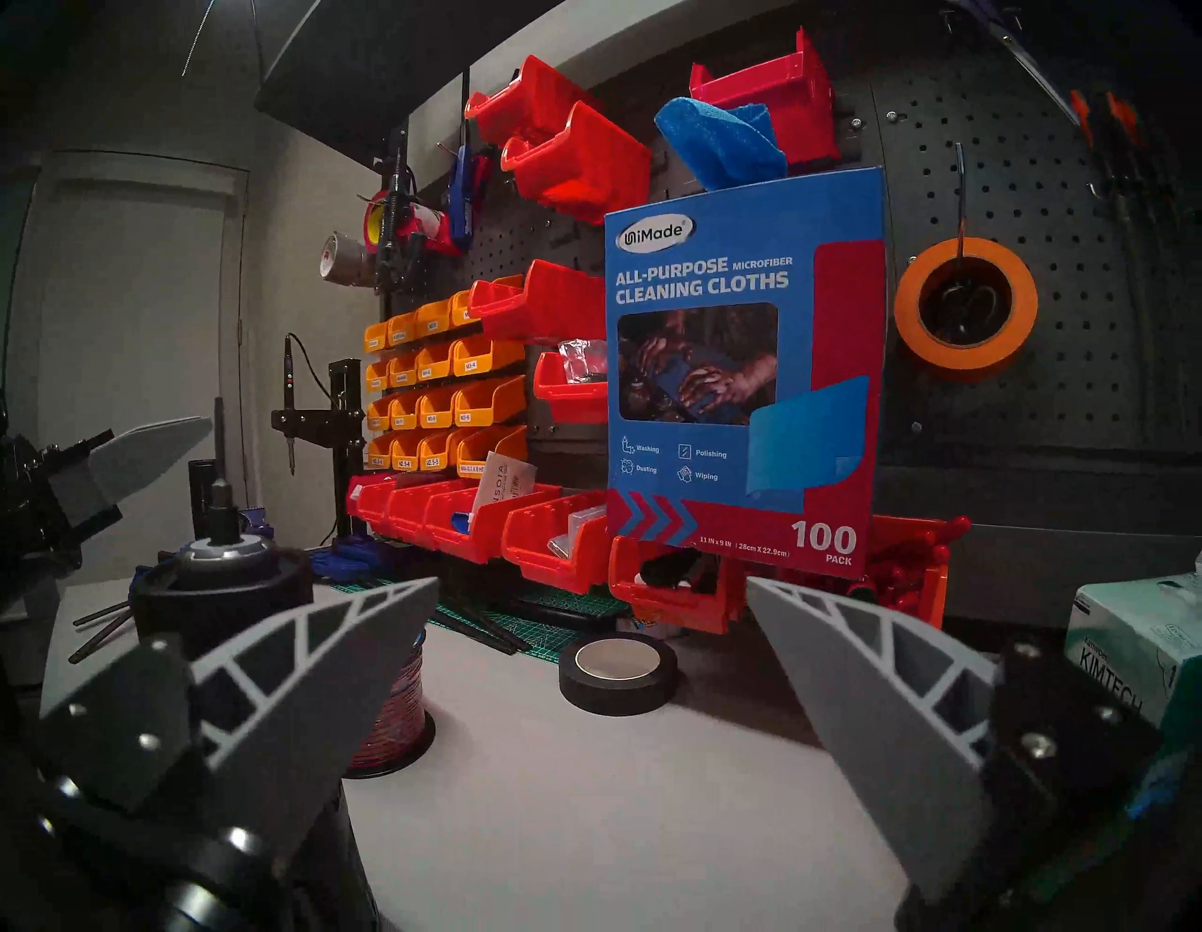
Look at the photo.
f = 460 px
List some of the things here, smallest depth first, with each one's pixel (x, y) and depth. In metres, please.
1. Kimtech wipes box: [745, 325], 0.273 m
2. blue microfiber cloth: [723, 149], 0.287 m
3. orange tape roll: [987, 262], 0.308 m
4. red plastic bin: [795, 89], 0.313 m
5. red plastic bin: [713, 613], 0.333 m
6. black tape roll: [616, 674], 0.398 m
7. red plastic bin: [581, 402], 0.433 m
8. red plastic bin: [592, 168], 0.452 m
9. red plastic bin: [537, 104], 0.480 m
10. red plastic bin: [527, 532], 0.491 m
11. red plastic bin: [555, 303], 0.502 m
12. red plastic bin: [482, 544], 0.528 m
13. red plastic bin: [405, 512], 0.642 m
14. yellow plastic bin: [510, 441], 0.660 m
15. yellow plastic bin: [478, 353], 0.703 m
16. yellow plastic bin: [485, 403], 0.716 m
17. yellow plastic bin: [433, 362], 0.763 m
18. yellow plastic bin: [438, 452], 0.777 m
19. yellow plastic bin: [402, 371], 0.789 m

